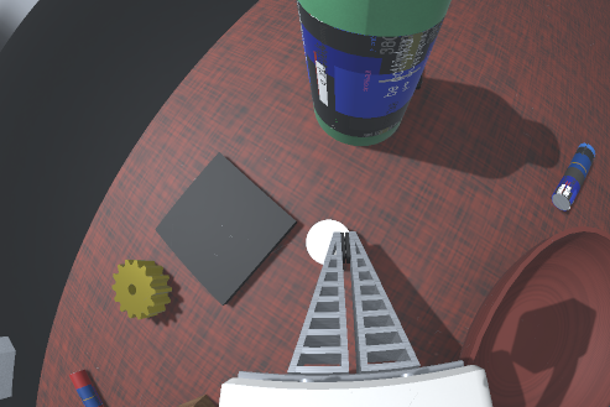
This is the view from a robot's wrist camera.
> How far does the TCP still need to travel forward to reach the level of the battery at pixel (573, 177)?
25 mm
> Measure the sideways offset of the cap at pixel (322, 238) from the jaws.
12 mm left
> What's the fingertip-to-target distance if the target is the bottle at pixel (370, 6)?
113 mm
> Robot, is the bowl at pixel (556, 343) under 400 mm from your finger tips?
yes
> Q: how far are the fingertips from the gear at pixel (146, 288)?
131 mm
> Would lining up on the point at (574, 163) mean heading right?
yes
